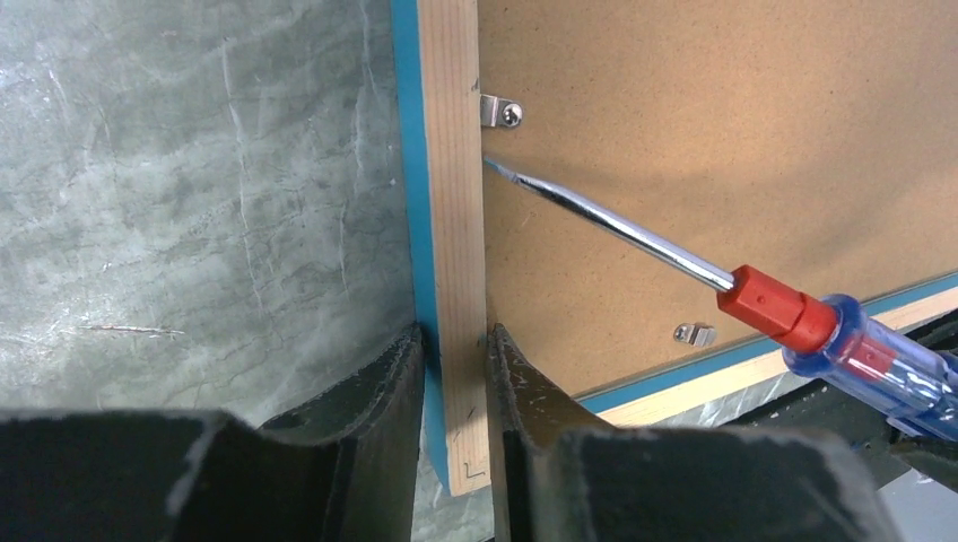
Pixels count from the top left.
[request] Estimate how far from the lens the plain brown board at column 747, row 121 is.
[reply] Around 169 mm.
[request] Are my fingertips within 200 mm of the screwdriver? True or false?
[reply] True.
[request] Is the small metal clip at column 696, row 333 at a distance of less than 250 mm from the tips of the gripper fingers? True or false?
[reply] True.
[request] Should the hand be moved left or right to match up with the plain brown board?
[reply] Right.
